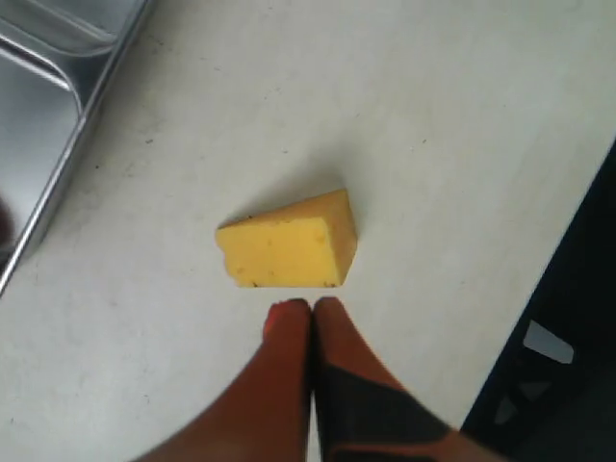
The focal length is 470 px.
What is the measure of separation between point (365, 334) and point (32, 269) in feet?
0.575

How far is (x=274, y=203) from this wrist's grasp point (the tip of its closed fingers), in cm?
12.9

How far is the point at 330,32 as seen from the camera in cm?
22.9

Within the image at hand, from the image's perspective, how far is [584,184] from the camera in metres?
0.257

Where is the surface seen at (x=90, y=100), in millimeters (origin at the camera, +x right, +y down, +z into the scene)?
(-84, -42, 186)

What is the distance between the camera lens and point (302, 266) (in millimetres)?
210

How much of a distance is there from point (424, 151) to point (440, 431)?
0.194 meters

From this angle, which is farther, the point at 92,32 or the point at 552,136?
the point at 552,136

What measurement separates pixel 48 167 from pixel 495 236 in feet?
0.746

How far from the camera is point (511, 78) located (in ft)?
0.792

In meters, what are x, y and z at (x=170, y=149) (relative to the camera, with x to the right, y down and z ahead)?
(-0.066, -0.029, 0.232)

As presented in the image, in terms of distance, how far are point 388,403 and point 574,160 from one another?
0.751 feet

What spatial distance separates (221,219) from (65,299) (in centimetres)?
8.9

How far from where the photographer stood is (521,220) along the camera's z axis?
258 mm

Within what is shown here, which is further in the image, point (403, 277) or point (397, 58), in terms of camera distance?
point (403, 277)

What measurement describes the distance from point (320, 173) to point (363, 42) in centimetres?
6.7

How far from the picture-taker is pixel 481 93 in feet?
0.792

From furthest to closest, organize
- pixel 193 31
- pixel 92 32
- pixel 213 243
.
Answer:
1. pixel 213 243
2. pixel 193 31
3. pixel 92 32

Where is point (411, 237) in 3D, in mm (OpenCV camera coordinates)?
(56, 15, 254)

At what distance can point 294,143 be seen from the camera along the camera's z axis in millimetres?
237

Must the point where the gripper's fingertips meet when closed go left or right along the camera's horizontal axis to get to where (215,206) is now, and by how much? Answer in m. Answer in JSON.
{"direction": "left", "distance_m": 0.048}

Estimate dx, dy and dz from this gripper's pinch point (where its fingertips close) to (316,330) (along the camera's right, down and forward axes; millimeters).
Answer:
(0, -6, -20)

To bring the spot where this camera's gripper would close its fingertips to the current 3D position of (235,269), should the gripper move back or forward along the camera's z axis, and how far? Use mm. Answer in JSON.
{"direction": "forward", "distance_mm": 121}

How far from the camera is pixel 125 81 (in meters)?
0.224

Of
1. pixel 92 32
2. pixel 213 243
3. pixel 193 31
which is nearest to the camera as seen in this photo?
pixel 92 32

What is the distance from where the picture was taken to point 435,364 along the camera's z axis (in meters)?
0.271

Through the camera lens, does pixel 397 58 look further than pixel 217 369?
No
